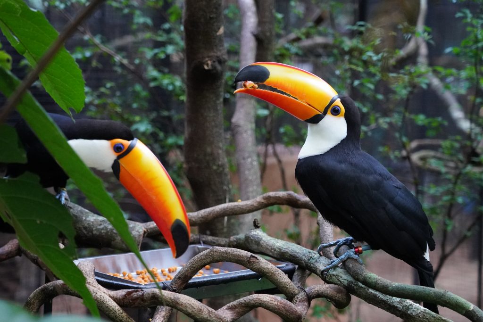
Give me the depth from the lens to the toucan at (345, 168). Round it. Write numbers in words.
One hundred thirty-eight centimetres.

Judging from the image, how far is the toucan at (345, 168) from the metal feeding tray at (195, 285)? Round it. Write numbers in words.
Thirty-eight centimetres.

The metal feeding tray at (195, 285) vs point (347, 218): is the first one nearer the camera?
Yes.

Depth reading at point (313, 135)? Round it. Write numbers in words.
One hundred forty-five centimetres.

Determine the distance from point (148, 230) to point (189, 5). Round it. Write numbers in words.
Forty-five centimetres.

